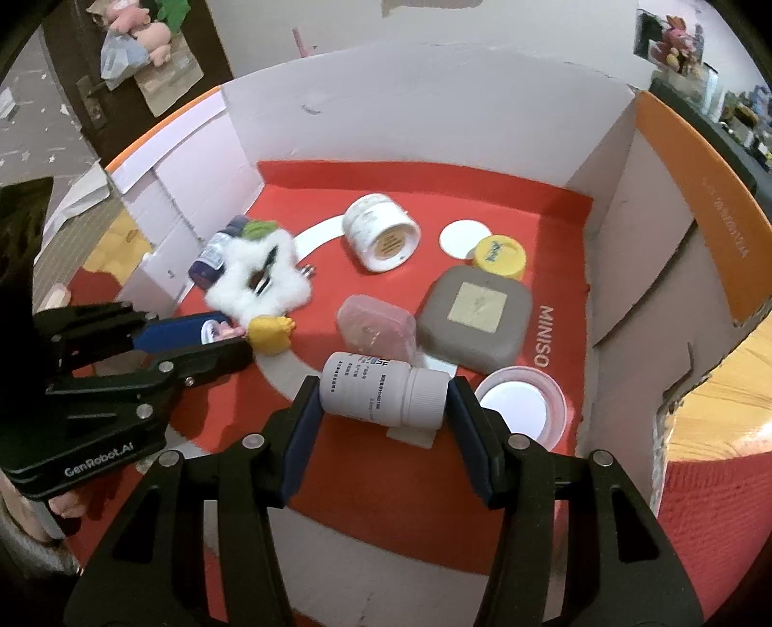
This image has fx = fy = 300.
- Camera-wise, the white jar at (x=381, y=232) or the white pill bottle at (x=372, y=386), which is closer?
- The white pill bottle.
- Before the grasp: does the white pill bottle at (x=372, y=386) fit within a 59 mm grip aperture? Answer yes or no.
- Yes.
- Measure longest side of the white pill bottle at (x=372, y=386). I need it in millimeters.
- 47 mm.
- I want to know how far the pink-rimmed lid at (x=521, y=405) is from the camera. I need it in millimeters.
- 113 mm.
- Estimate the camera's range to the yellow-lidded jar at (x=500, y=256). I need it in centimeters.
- 14.6 cm.
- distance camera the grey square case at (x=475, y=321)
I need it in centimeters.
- 12.3 cm.
